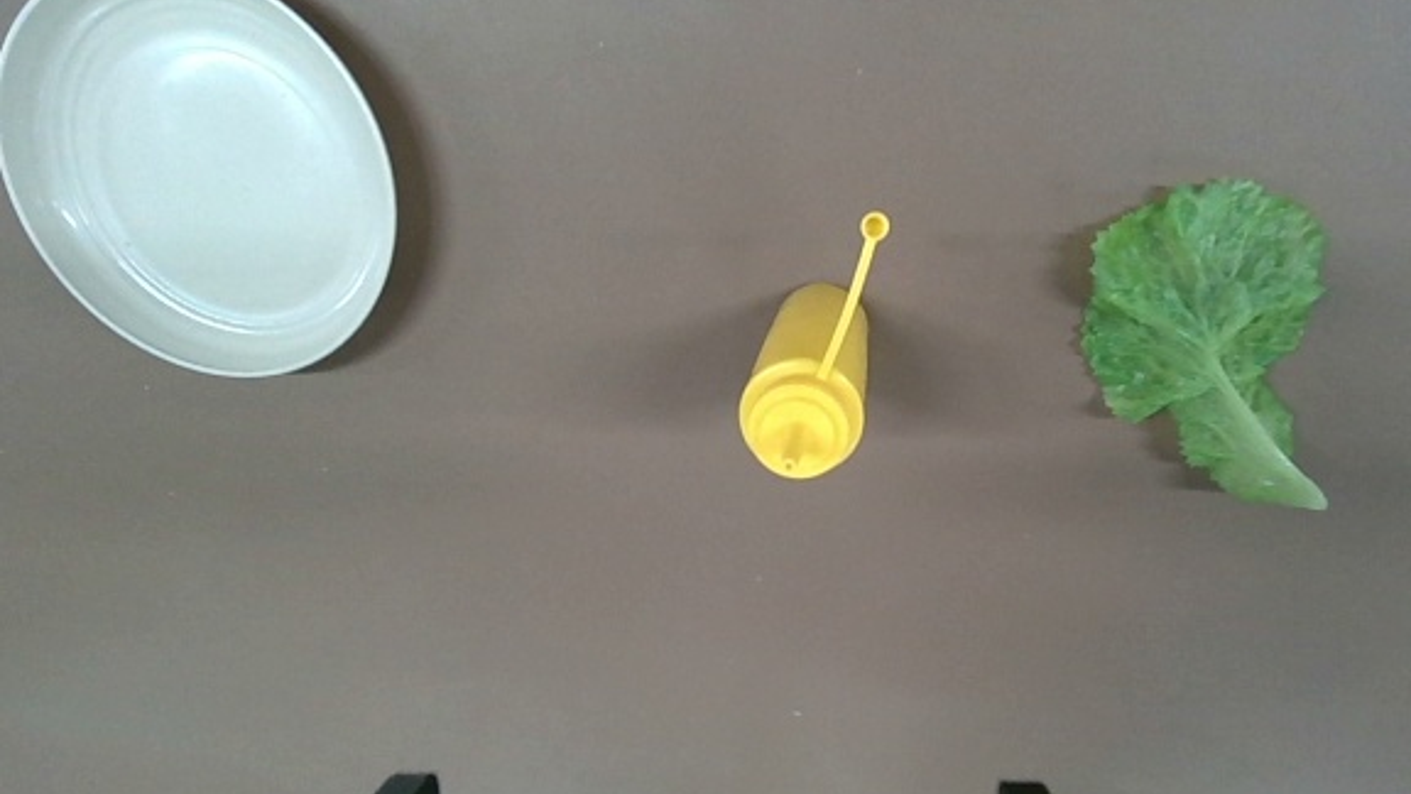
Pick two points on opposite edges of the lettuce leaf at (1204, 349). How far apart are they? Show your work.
Actual span: about 13.7 cm
Opposite edges: (1204, 185), (1204, 466)
Span in the image = 466 - 185 = 281 px
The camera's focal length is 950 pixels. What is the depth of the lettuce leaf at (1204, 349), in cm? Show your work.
Depth = focal length * actual span / span in the image = 950 * 13.7 / 281 = 46.3 cm
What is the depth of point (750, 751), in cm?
59.7
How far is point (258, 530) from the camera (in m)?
0.562
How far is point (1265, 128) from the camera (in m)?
0.434
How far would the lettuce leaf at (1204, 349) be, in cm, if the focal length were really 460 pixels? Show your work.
Depth = focal length * actual span / span in the image = 460 * 13.7 / 281 = 22.4 cm
